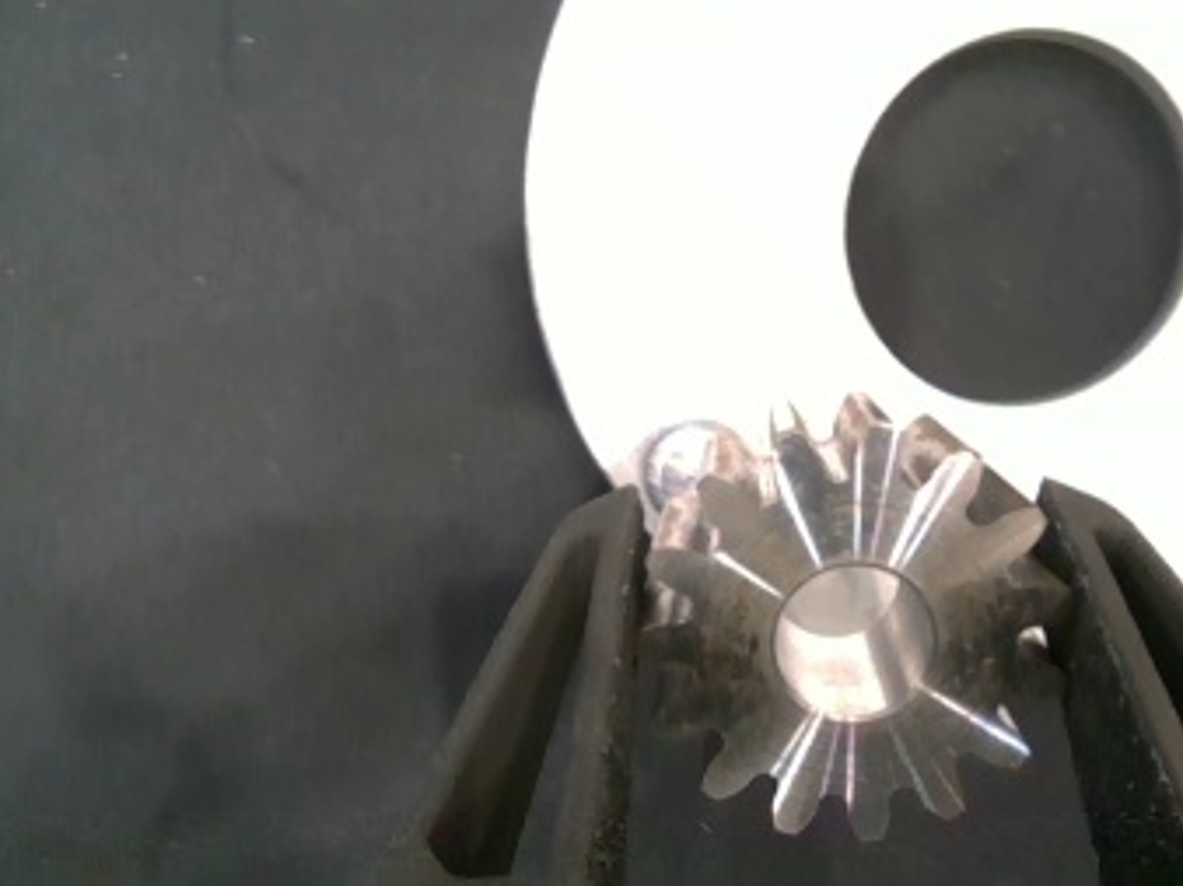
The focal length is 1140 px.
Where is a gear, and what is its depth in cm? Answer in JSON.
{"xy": [852, 604], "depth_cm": 10.6}
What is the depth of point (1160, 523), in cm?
16.5
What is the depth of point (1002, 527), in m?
0.107
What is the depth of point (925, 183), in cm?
16.0
